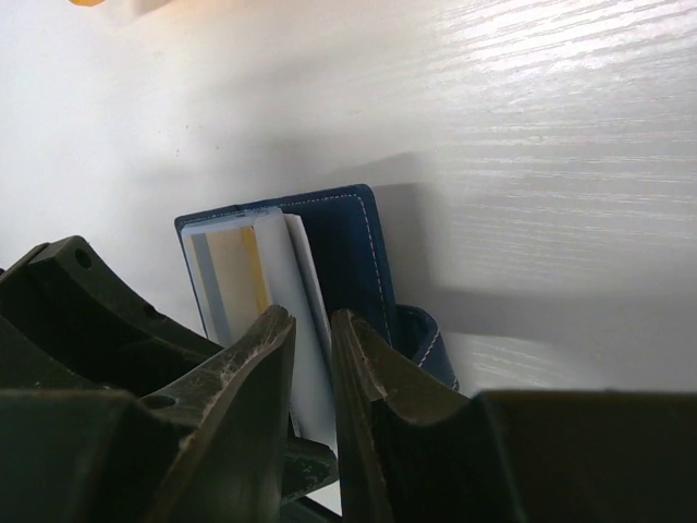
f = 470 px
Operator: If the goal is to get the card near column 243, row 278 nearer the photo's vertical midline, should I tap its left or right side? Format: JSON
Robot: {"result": "left"}
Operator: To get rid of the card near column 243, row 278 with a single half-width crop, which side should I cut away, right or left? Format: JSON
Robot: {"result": "left"}
